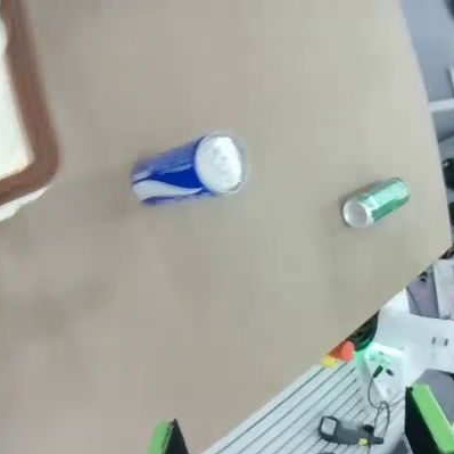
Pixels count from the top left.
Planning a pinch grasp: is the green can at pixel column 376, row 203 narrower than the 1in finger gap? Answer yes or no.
No.
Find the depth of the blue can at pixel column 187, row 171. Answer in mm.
320mm.
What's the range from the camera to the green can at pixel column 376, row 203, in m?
0.61m.
